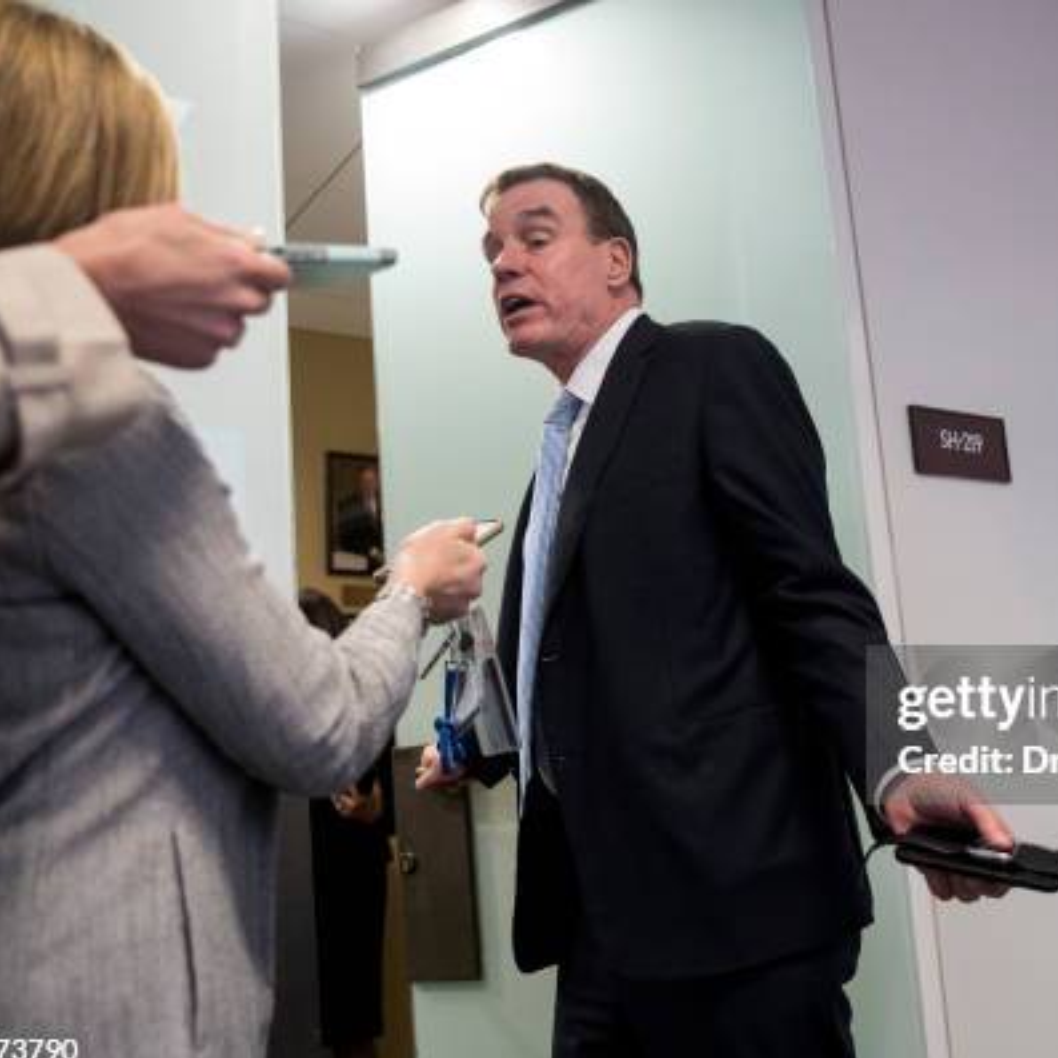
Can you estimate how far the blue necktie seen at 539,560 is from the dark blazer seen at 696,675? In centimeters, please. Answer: 29
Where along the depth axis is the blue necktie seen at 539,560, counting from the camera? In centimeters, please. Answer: 216
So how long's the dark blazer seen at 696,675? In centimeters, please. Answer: 64
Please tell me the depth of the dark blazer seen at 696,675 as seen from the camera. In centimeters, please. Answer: 195
